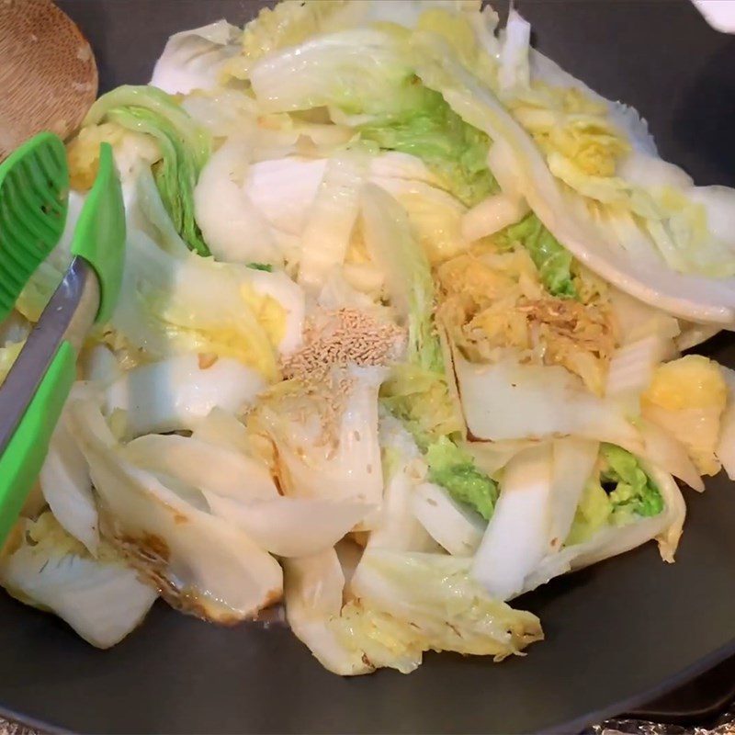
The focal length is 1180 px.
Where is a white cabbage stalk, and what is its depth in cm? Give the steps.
Position in the image: (174, 533)
Endpoints: (69, 410), (256, 612)
Size in pixels = √((256 - 69)² + (612 - 410)²) = 275 px
Real size ≈ 10.0 cm
Depth = focal length · real size / size in pixels = 1180 · 10.0 / 275 = 42.9 cm
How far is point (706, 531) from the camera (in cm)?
43.2
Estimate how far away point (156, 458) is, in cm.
43.7
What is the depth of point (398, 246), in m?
0.48
